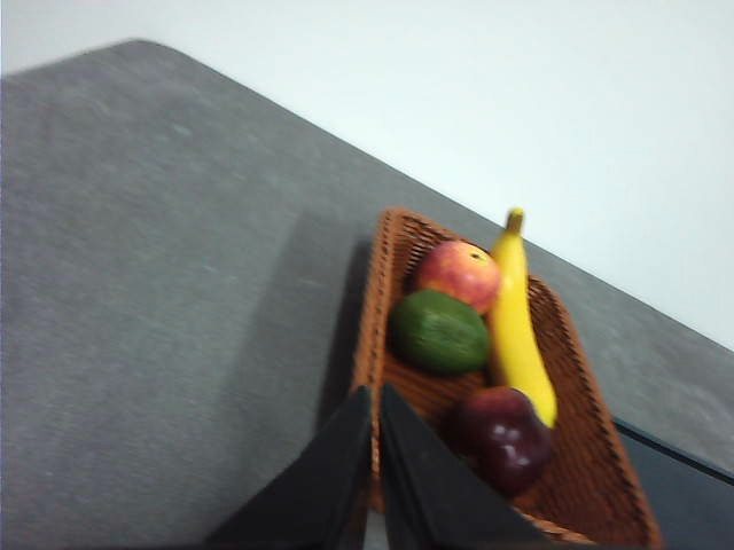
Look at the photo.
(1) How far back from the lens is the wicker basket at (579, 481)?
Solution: Its depth is about 34.0cm.
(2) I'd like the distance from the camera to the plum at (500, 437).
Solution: Close to 29.3cm.
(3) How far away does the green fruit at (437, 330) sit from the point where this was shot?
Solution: The depth is 36.1cm.
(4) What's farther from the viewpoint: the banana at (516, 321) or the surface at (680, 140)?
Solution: I'd go with the surface at (680, 140).
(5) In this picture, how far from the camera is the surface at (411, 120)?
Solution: About 70.3cm from the camera.
